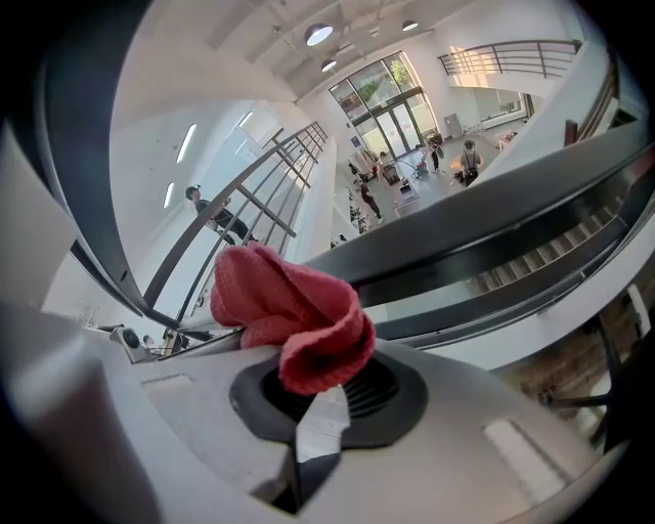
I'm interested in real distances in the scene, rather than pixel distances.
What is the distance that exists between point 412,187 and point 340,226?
2428 mm

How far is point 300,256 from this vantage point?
1.372 meters

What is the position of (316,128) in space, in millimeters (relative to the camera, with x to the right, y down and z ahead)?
(-559, -4673, 4655)

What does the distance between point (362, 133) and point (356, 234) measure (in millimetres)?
5232

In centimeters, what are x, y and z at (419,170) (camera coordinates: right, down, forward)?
(308.8, -303.4, 460.1)

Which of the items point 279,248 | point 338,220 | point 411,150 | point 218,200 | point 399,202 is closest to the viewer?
point 218,200

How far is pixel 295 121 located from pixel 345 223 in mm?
3706

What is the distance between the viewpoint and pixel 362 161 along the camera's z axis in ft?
19.026

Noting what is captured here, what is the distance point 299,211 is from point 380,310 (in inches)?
107.53

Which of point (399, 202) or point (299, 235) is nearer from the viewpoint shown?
point (299, 235)

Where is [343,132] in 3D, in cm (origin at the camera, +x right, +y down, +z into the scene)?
(45.8, -497.5, 519.6)

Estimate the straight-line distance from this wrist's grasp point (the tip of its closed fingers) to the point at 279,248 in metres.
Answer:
1.425

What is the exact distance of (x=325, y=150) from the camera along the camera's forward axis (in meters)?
3.860

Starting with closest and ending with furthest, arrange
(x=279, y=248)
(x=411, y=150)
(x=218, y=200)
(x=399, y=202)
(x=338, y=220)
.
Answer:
1. (x=218, y=200)
2. (x=279, y=248)
3. (x=338, y=220)
4. (x=399, y=202)
5. (x=411, y=150)

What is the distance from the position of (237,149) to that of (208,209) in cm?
389.1

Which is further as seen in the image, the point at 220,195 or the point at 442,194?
the point at 442,194

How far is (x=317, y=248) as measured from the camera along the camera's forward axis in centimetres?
153.5

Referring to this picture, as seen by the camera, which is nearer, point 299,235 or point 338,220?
point 299,235

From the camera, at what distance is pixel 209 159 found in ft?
10.938

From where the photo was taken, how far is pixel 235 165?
3.598m

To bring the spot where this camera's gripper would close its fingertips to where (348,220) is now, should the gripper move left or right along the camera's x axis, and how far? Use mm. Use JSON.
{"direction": "right", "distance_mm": 328}

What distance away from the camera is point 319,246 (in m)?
1.597

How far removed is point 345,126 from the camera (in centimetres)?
500.8

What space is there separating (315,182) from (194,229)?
2083mm

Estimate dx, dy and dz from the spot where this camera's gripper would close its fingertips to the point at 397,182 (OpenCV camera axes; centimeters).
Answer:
(202.0, -230.1, 413.2)

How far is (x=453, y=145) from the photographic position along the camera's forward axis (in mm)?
4401
